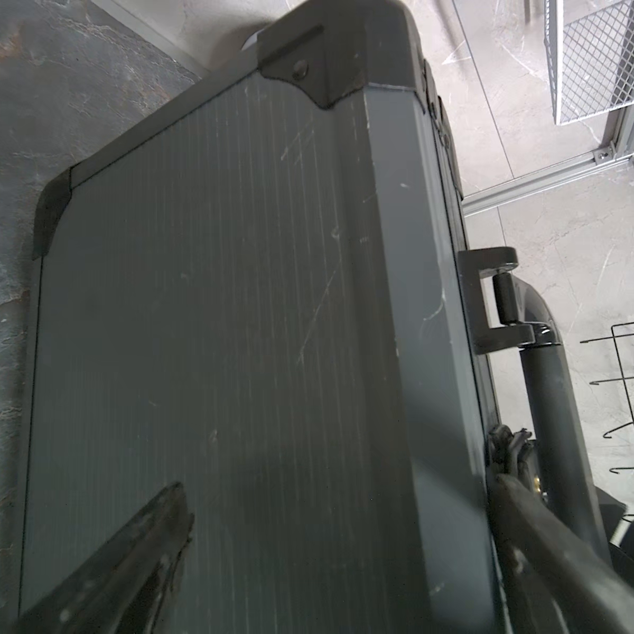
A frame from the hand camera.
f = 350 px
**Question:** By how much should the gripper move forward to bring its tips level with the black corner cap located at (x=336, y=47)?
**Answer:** Roughly 6.8 cm.

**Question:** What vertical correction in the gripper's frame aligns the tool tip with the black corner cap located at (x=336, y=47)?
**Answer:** Up 10.5 cm.

